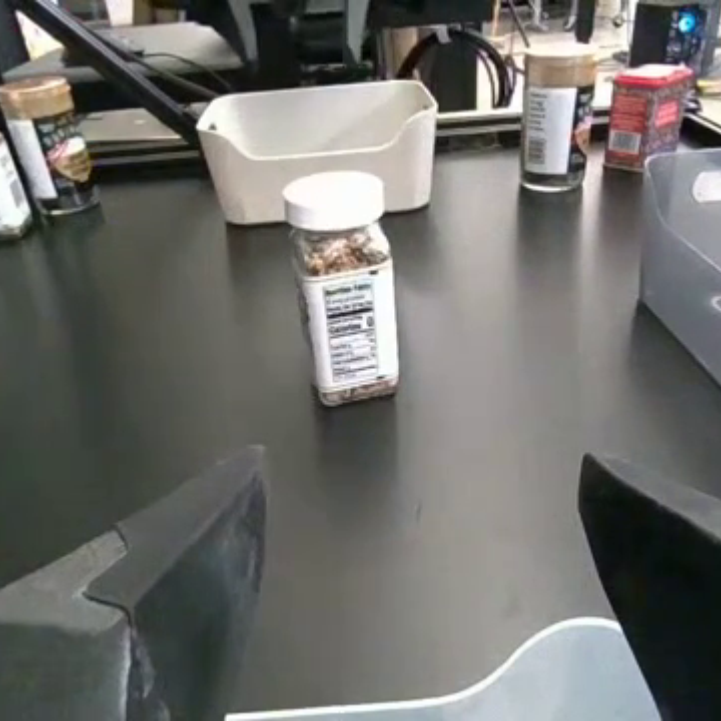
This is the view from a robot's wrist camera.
Input: Calculate the tool-frame translation, excluding approach, that aligns the gripper with the jar at (x=333, y=201).
[A] 1 inch left; 1 inch up [B] 1 inch left; 1 inch down [C] 1 inch right; 1 inch down [D] 1 inch right; 1 inch up
Output: A
Input: In gripper-forward terms, how far away is the jar at (x=333, y=201) from the tips?
[A] 8 inches [B] 4 inches [C] 14 inches
Output: A
